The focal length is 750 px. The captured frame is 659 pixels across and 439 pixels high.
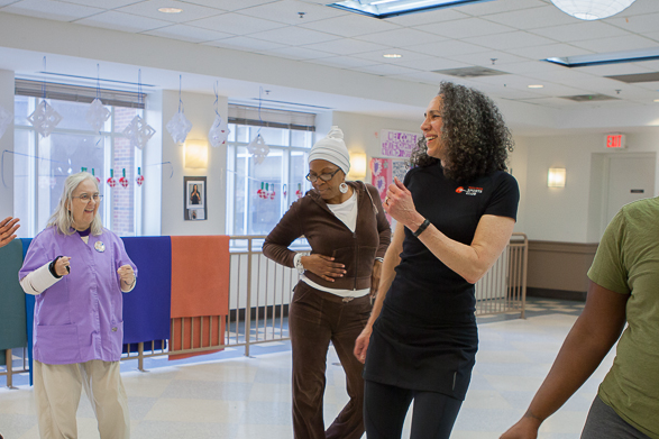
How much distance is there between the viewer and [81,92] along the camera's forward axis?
958 centimetres

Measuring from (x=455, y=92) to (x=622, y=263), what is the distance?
3.40ft

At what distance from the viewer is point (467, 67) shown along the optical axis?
31.1ft

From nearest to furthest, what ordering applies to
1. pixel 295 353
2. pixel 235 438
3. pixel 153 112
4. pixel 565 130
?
pixel 295 353, pixel 235 438, pixel 153 112, pixel 565 130

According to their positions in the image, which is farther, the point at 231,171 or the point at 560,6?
the point at 231,171

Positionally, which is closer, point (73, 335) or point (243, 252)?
point (73, 335)

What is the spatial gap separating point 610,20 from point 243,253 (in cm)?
404

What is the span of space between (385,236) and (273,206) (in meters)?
7.92

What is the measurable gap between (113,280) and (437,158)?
81.6 inches

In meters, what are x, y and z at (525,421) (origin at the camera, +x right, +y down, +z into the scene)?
(0.49, 0.50, 1.84)

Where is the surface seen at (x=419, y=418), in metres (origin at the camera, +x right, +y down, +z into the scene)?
(0.30, 0.67, 2.49)

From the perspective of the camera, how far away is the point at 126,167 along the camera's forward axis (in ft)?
32.8

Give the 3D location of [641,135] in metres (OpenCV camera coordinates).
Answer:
(5.50, -1.47, 13.32)

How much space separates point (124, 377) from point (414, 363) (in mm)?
4271

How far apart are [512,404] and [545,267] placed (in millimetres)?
8930

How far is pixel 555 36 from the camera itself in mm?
7496

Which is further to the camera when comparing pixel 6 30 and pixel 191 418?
pixel 6 30

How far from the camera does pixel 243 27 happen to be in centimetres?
768

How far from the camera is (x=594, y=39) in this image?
7.60m

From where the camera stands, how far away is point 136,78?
9.06 metres

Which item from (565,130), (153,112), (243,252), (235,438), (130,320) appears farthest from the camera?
(565,130)

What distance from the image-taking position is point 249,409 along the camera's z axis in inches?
206

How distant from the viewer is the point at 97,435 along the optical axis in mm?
4537
